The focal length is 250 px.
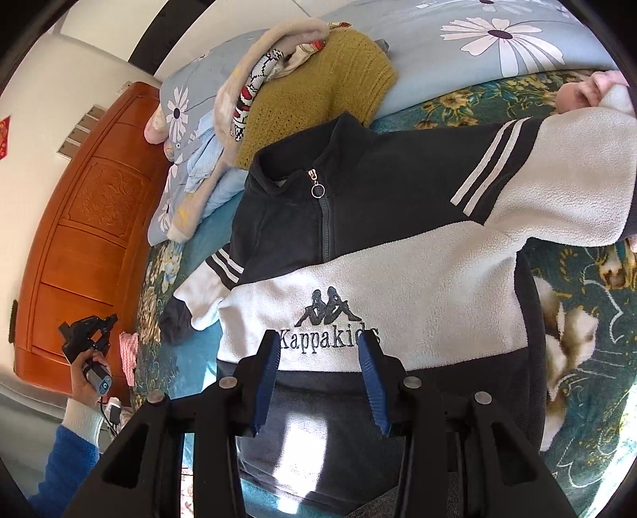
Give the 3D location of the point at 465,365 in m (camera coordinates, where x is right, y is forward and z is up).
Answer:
(0.119, 0.160, -0.073)

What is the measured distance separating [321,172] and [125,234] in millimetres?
1025

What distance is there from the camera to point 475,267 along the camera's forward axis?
0.541ft

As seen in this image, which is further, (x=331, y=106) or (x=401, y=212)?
(x=331, y=106)

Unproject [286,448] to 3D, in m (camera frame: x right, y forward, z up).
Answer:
(-0.038, 0.235, -0.209)

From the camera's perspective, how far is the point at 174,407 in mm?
68

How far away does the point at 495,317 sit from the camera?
5.98 inches

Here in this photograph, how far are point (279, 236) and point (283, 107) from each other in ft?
0.672

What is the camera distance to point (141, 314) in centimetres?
78.1

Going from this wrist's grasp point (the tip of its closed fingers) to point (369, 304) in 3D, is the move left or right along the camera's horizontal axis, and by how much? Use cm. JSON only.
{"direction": "right", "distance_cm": 5.0}

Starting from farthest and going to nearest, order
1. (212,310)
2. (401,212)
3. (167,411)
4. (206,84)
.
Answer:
(206,84)
(212,310)
(401,212)
(167,411)

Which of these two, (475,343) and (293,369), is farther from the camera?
(293,369)

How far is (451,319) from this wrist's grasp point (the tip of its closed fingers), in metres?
0.118

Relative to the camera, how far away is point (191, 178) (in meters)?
0.540

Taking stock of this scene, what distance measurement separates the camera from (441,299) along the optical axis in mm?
186

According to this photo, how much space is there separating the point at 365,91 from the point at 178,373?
0.670 metres

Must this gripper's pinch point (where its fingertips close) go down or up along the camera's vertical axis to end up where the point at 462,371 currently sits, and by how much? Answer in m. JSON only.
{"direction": "down", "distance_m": 0.042}

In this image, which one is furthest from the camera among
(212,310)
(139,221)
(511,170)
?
(139,221)

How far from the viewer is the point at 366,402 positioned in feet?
0.667

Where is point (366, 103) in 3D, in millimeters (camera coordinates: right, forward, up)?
(70, 286, 248)

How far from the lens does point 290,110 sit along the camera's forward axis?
30.8cm

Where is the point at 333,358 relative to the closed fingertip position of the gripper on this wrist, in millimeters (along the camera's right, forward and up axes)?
(16, 111, -51)

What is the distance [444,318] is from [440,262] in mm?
49

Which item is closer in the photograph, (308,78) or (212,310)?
(308,78)

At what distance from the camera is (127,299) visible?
0.816 m

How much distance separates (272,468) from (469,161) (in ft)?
1.386

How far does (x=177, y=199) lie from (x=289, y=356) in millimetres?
598
